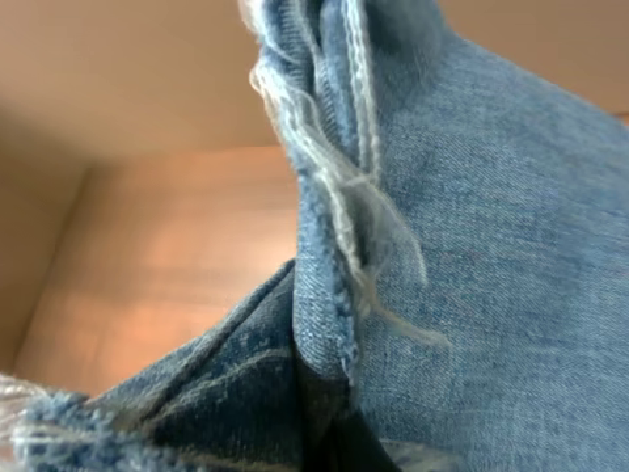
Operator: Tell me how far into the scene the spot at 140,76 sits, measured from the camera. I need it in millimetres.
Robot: Roughly 500 mm
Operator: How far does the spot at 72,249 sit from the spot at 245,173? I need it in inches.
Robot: Roughly 17.1 in
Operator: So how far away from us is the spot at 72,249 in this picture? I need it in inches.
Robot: Roughly 32.1 in
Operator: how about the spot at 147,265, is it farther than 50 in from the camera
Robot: No
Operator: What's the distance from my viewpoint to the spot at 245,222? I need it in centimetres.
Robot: Roughly 59.3 cm
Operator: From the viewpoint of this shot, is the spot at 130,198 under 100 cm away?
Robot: Yes
